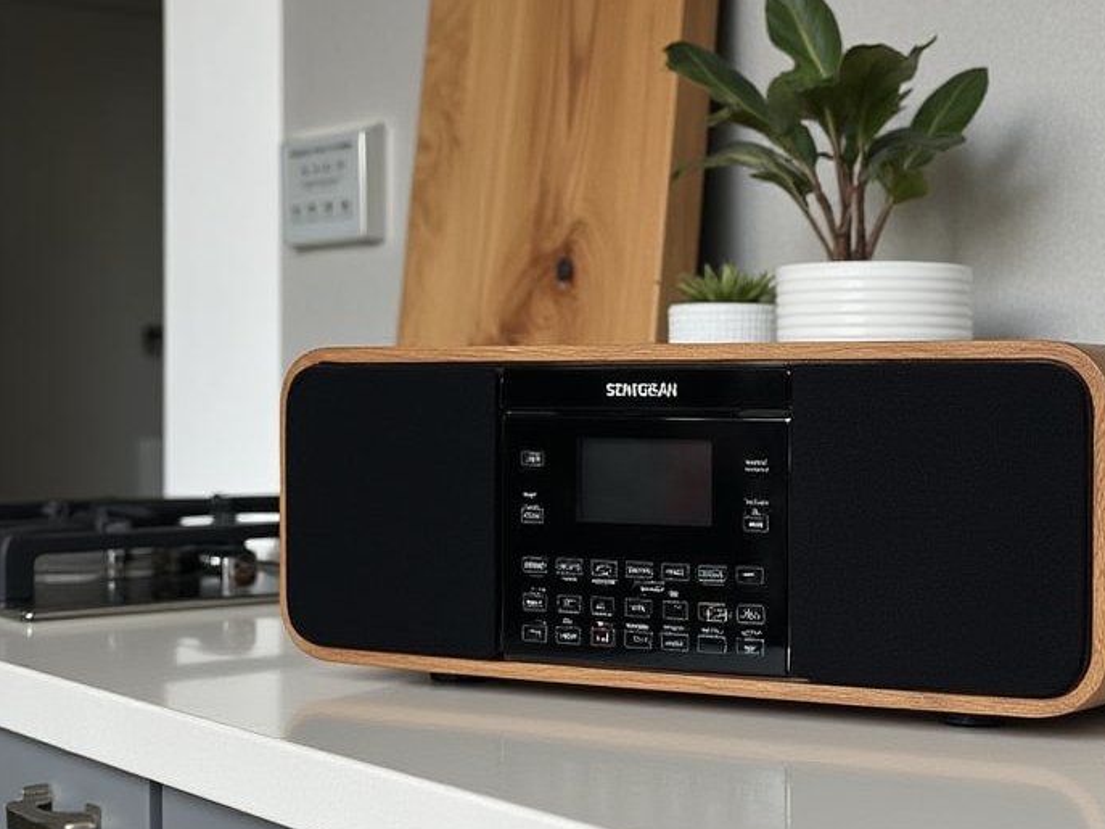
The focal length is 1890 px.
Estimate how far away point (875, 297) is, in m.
1.074
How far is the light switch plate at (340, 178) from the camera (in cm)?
183.5
